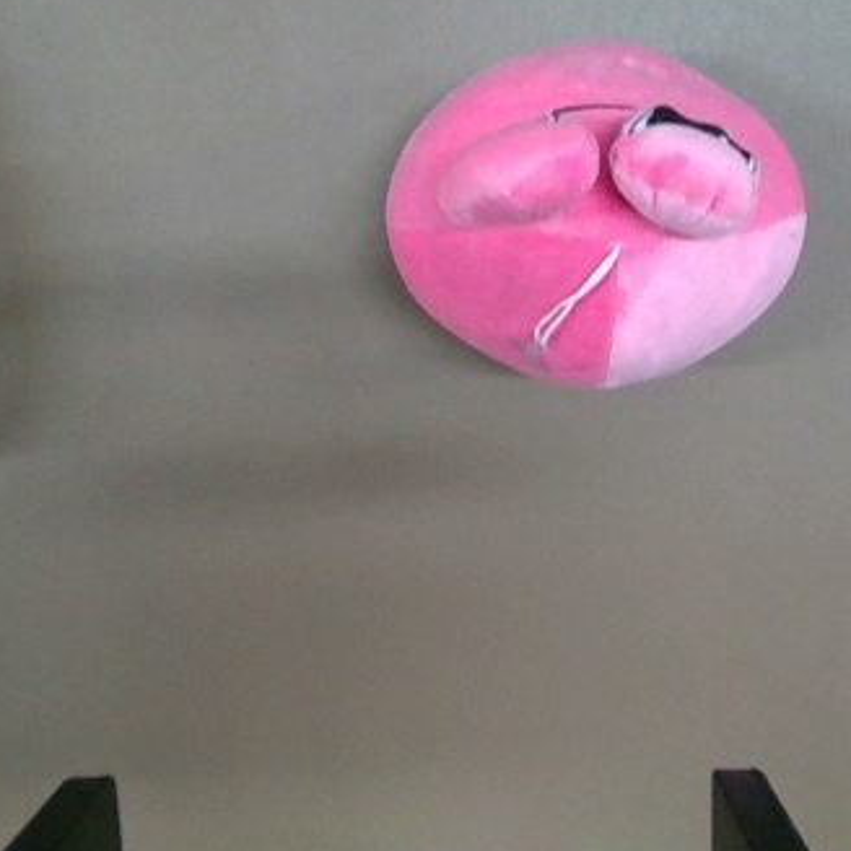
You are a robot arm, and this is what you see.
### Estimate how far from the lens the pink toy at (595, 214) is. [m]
Depth: 0.380 metres.

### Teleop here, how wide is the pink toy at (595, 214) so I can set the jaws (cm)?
It measures about 16.7 centimetres.

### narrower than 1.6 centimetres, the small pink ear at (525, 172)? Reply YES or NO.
NO

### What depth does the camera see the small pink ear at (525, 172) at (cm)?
Looks like 34.2 centimetres.

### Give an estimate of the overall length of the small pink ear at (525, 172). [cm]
I'd guess 5.9 centimetres.

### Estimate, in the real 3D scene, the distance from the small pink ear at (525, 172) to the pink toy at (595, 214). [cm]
Roughly 4.8 centimetres in a straight line.

